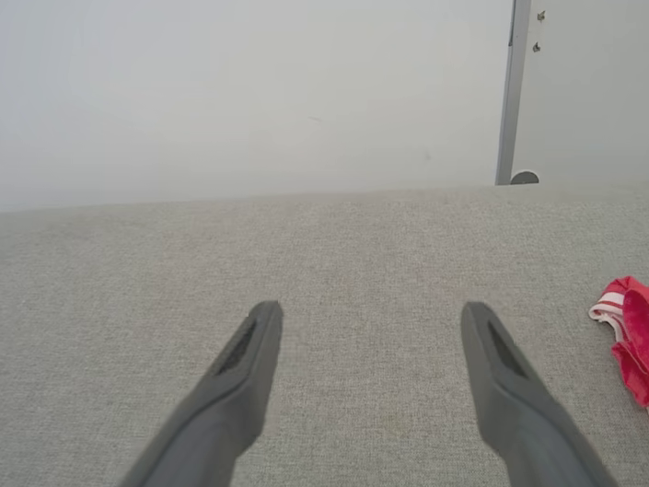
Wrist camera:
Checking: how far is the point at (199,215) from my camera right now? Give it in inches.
17.8 in

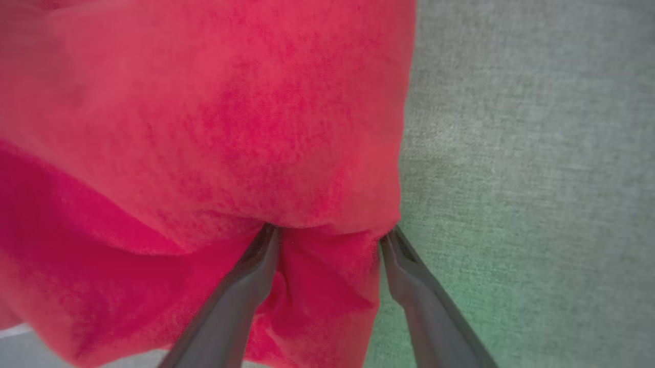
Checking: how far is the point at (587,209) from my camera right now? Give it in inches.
3.3 in

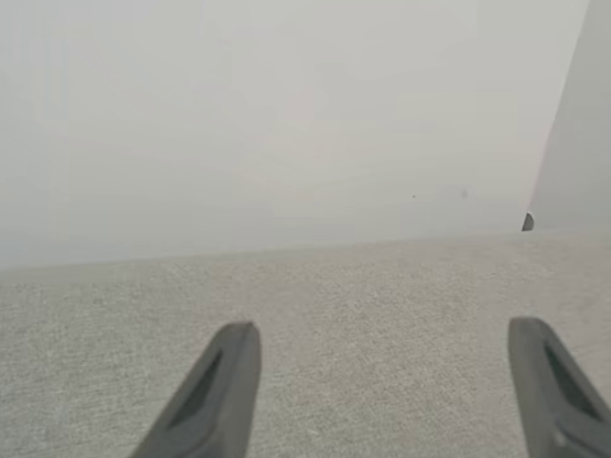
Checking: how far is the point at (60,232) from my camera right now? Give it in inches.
21.7 in

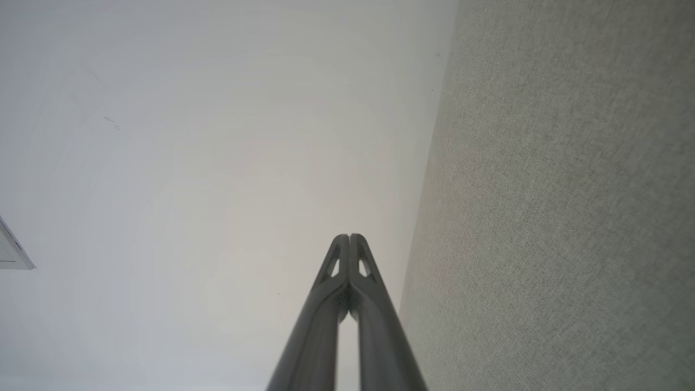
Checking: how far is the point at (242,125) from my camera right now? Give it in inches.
22.6 in

